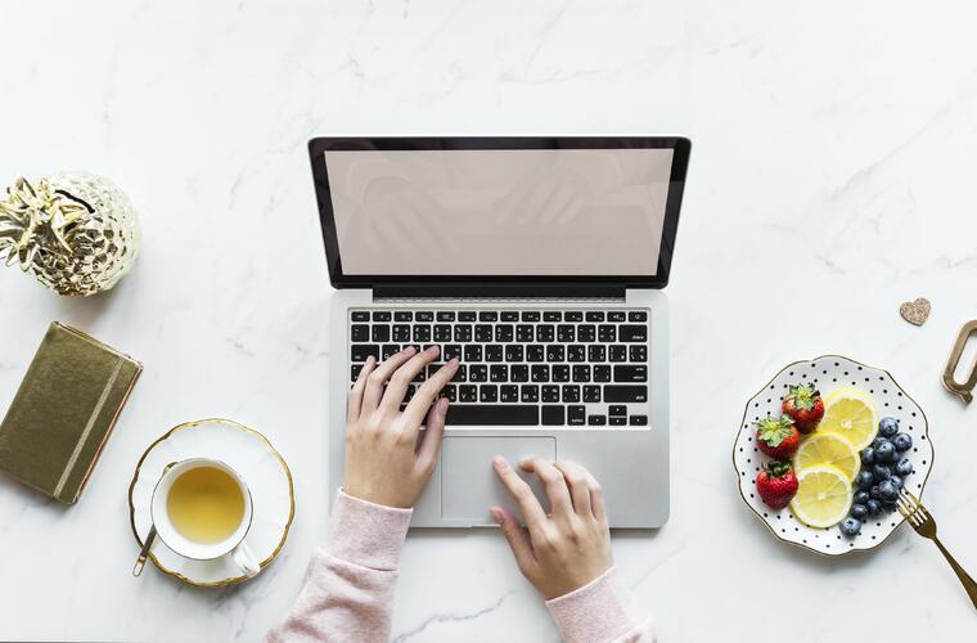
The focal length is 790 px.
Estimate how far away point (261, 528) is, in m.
0.916
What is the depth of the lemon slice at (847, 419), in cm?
90.7
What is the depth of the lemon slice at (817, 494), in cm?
90.0
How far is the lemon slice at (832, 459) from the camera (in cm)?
90.5
